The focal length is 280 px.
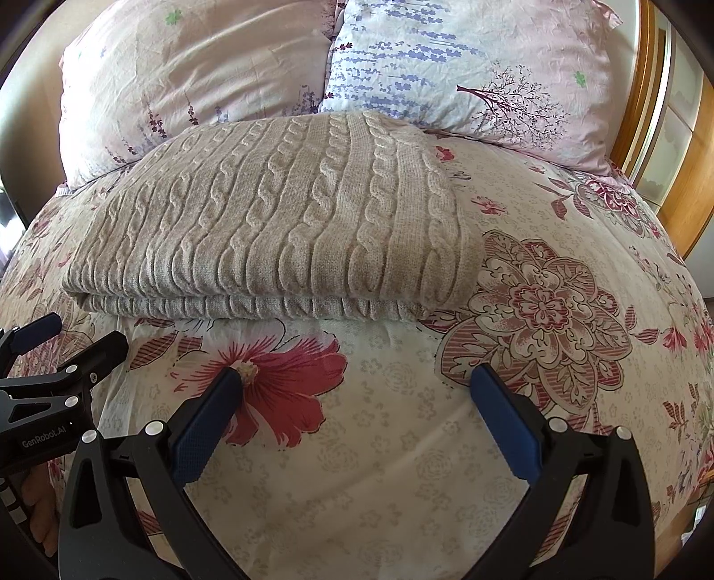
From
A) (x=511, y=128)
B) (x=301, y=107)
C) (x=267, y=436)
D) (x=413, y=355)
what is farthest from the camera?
(x=301, y=107)

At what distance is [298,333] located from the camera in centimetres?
12.5

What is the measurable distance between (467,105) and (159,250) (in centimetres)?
30.7

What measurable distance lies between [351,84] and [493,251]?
0.778ft

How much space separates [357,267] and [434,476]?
8.4 centimetres

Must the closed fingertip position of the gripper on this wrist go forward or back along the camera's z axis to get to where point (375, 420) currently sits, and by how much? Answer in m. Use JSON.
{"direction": "back", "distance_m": 0.031}

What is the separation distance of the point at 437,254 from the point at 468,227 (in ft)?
0.07

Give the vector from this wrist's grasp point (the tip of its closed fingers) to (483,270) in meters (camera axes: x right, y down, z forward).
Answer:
(0.074, -0.048, 0.021)

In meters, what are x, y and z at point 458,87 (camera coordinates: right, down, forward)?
(0.109, -0.215, 0.219)

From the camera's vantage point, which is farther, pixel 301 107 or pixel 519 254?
pixel 301 107

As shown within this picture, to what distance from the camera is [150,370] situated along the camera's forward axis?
0.11 metres

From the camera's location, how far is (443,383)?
4.25 inches

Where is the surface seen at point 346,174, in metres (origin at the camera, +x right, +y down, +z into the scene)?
(-0.005, -0.059, 0.131)

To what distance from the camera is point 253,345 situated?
0.12 m

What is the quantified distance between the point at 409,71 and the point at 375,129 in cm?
13.6

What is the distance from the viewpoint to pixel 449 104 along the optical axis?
9.27 inches

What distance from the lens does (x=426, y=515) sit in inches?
2.88

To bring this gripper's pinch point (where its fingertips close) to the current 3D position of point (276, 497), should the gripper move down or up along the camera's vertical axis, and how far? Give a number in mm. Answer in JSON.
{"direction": "down", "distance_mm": 42}

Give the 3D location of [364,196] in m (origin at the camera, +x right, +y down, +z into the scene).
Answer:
(0.004, -0.042, 0.120)

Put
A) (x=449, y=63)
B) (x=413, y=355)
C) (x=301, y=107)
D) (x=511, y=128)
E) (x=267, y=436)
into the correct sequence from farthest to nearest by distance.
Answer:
(x=301, y=107) > (x=511, y=128) > (x=449, y=63) > (x=413, y=355) > (x=267, y=436)

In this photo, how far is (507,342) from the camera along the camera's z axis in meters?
0.12

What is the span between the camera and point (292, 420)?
0.10 metres

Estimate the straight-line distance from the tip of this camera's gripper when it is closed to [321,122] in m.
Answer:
0.17

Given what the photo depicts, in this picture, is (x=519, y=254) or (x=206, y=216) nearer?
(x=206, y=216)

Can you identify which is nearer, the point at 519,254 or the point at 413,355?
the point at 413,355

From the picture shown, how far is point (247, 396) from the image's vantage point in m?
0.11
